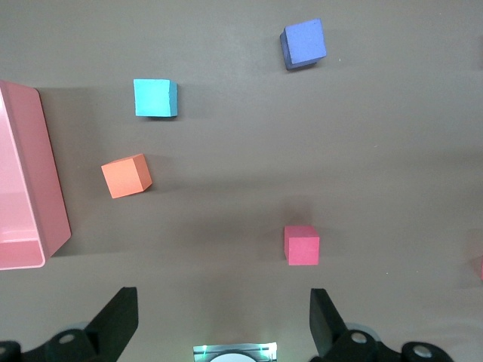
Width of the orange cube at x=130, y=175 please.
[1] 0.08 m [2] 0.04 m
1

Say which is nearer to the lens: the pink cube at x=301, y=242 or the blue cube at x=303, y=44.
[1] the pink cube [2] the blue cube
2

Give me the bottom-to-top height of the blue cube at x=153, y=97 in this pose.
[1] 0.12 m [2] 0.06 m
2

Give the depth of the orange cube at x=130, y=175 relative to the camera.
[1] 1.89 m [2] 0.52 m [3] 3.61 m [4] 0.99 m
2

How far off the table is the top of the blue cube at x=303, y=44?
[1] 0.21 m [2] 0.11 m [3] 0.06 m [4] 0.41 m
3

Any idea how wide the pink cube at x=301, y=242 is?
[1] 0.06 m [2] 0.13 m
1

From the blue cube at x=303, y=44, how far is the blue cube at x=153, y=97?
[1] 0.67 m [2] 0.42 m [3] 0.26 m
3

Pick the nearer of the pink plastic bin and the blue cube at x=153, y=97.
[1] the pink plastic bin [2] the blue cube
2

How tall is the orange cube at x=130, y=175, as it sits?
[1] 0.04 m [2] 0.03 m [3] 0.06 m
3

